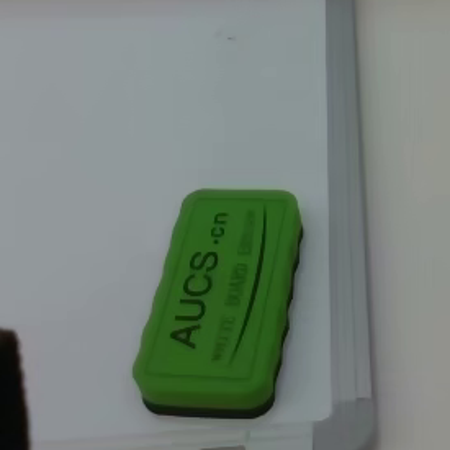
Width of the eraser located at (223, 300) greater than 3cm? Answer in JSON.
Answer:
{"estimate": true}
